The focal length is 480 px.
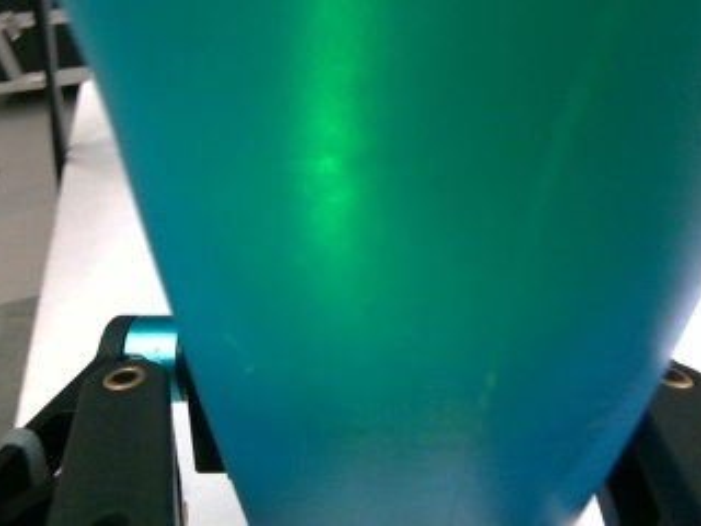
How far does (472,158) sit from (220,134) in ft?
0.069

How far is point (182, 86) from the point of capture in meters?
0.038

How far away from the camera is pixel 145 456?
5.9cm

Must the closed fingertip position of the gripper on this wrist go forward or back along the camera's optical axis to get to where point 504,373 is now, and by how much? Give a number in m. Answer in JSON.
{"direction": "back", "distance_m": 0.061}

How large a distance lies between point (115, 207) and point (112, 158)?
6.3 centimetres

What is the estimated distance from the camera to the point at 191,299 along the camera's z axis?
0.174 ft

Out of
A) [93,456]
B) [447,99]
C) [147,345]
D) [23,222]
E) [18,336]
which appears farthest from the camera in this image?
[23,222]

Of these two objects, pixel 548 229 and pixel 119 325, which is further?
pixel 119 325

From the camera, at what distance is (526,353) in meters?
0.051

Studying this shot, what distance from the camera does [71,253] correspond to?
0.937 feet

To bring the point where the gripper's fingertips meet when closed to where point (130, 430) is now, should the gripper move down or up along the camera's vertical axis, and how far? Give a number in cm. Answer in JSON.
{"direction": "down", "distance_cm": 1.6}

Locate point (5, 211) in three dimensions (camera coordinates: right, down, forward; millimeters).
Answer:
(-987, -148, 1284)

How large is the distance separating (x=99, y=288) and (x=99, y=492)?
9.56 inches

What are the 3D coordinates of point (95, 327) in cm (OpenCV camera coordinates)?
(-13.7, 3.5, 24.6)

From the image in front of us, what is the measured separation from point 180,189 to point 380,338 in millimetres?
25

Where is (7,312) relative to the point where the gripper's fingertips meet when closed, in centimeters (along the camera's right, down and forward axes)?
(-27.5, 3.3, 24.8)

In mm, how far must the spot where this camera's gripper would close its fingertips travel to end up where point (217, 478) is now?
129

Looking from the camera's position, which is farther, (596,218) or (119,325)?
(119,325)

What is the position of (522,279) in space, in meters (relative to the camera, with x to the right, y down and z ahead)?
(0.016, 0.002, 0.046)

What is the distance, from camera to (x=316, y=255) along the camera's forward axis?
0.044m

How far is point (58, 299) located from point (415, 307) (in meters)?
0.275

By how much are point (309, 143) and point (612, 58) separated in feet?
0.077

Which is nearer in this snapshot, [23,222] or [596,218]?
[596,218]

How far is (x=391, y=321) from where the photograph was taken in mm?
48

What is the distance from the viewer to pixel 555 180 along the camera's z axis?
1.60 inches

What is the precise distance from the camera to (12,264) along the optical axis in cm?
113.3

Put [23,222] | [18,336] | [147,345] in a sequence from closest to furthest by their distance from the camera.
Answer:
[147,345]
[18,336]
[23,222]
